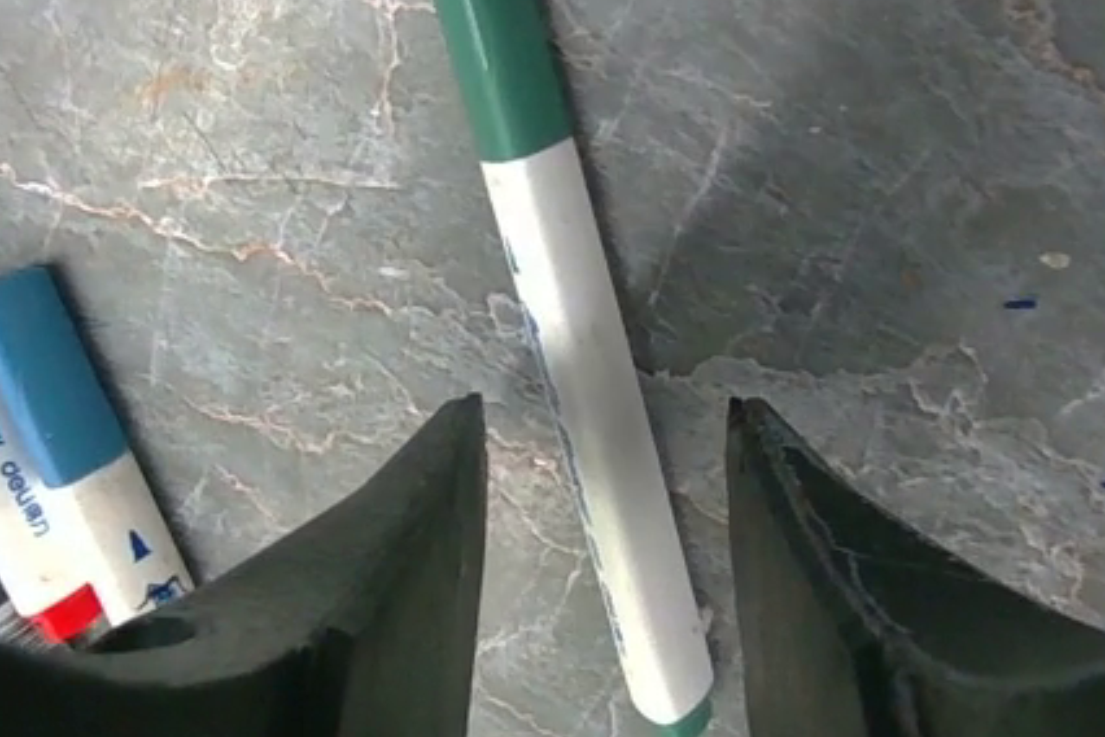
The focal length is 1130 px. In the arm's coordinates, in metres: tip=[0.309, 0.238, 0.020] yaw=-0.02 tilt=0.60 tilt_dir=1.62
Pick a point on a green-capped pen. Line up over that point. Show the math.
Green-capped pen: pixel (564, 320)
Where the gripper would land: (608, 411)
Error right in the picture ≈ -0.005 m
Error up in the picture ≈ 0.014 m
Picture right, in the arm's axes = (cos(yaw), sin(yaw)) = (cos(-0.02), sin(-0.02)) = (1.000, -0.020)
Picture up, in the arm's axes = (-sin(yaw), cos(yaw)) = (0.020, 1.000)
Move = error right × picture right + error up × picture up = -0.005 × (1.000, -0.020) + 0.014 × (0.020, 1.000) = (-0.005, 0.014) m
Goal = tip + move = (0.309, 0.238) + (-0.005, 0.014) = (0.304, 0.252) m
Distance to move = √((-0.005)² + 0.014²) = 0.015 m
Lined up already (within 0.02 m)? 0.015 < 0.02, so yes
